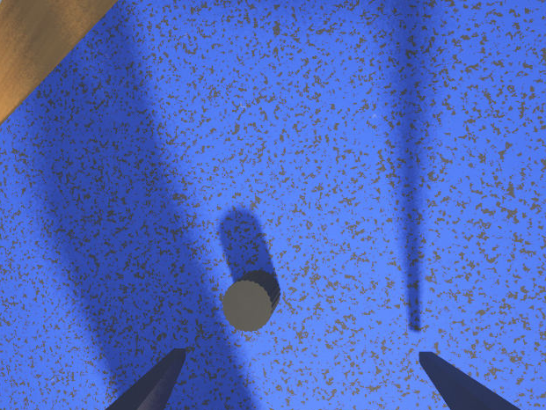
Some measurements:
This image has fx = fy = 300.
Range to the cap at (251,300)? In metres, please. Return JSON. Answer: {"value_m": 0.113}
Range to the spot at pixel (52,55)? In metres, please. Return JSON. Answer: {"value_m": 0.156}
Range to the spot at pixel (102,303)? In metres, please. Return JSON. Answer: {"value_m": 0.147}
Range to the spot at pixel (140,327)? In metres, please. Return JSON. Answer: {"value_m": 0.143}
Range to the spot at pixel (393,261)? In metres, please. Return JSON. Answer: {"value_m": 0.120}
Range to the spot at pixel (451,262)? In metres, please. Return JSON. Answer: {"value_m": 0.116}
